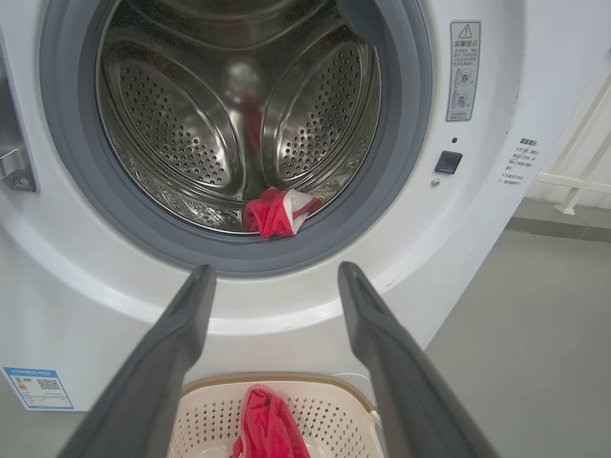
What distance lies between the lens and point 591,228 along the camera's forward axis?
149.6 cm

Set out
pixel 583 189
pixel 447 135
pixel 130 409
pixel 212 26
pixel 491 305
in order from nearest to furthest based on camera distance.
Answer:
1. pixel 130 409
2. pixel 447 135
3. pixel 212 26
4. pixel 491 305
5. pixel 583 189

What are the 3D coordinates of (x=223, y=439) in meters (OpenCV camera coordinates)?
(-0.131, 0.340, 0.465)

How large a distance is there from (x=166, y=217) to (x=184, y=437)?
32.6 centimetres

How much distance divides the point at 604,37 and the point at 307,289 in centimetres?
36.9

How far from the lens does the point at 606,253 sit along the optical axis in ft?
4.758

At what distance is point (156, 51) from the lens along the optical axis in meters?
0.535

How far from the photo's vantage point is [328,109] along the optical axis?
0.617 meters

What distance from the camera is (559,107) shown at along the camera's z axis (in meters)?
0.303

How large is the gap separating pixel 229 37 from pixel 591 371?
1137 millimetres

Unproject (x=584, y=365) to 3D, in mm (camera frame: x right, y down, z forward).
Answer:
(727, 355, 815)

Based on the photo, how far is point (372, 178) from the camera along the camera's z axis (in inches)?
13.42

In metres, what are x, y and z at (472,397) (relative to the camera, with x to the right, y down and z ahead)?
(0.351, 0.356, 0.650)

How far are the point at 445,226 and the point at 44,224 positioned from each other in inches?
16.89

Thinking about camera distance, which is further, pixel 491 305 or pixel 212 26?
pixel 491 305

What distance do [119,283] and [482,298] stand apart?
101.6cm

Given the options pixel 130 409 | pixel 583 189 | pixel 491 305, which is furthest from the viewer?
pixel 583 189

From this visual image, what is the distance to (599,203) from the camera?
1.641 m

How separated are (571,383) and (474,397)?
0.298m

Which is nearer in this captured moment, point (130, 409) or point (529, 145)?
point (130, 409)

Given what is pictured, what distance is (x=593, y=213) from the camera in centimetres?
162.1

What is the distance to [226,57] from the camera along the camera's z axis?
21.89 inches

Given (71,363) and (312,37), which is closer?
(71,363)
